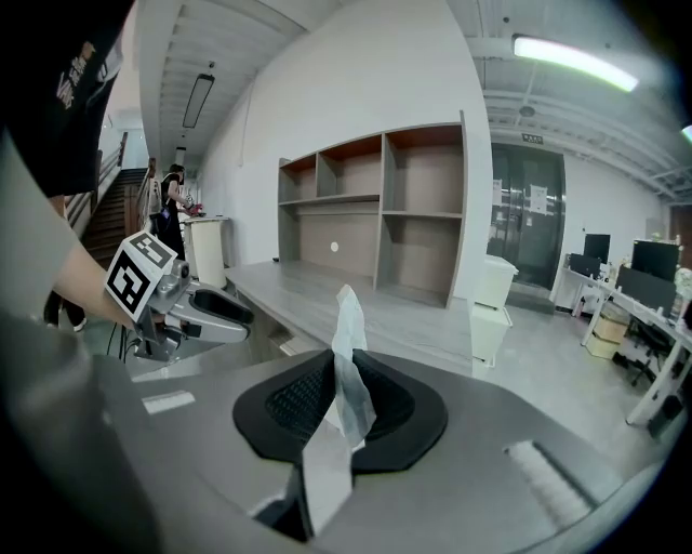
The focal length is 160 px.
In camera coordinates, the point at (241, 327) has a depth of 18.3 cm.
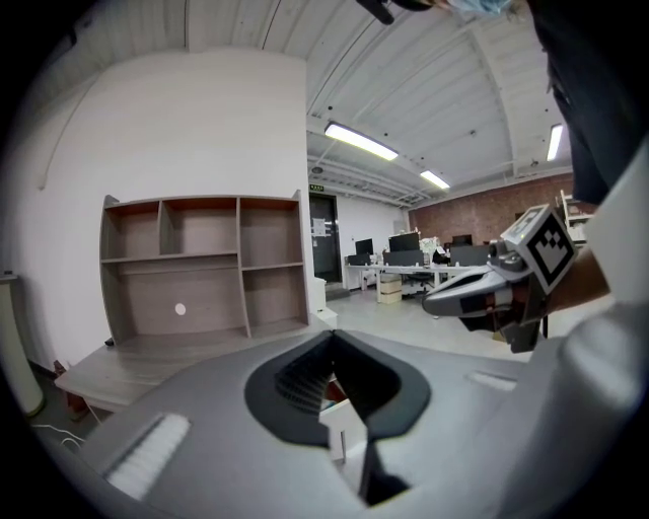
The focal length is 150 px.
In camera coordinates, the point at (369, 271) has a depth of 436.7 cm.
